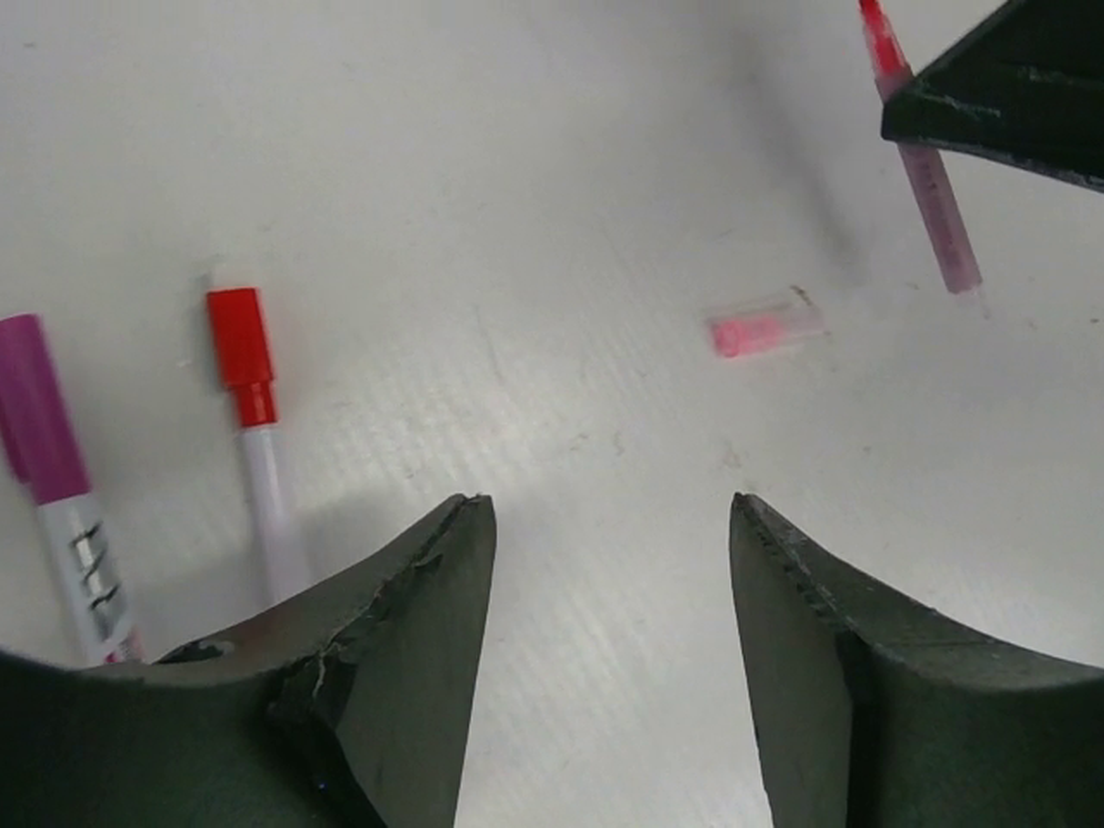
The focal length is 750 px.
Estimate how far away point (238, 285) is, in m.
0.191
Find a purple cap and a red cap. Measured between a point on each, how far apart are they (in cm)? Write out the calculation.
Purple cap: at (11, 352), depth ≈ 16.2 cm
Red cap: at (233, 306), depth ≈ 17.9 cm
Offset across the image ≈ 4.2 cm
Depth offset = 17.9 − 16.2 = 1.7 cm
Total distance = √(offset across the image² + depth offset²) = √(4.2² + 1.7²) = 4.5 cm
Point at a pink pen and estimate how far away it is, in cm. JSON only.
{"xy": [928, 180], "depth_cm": 23.9}
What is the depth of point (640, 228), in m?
0.245
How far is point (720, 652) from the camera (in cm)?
24.5
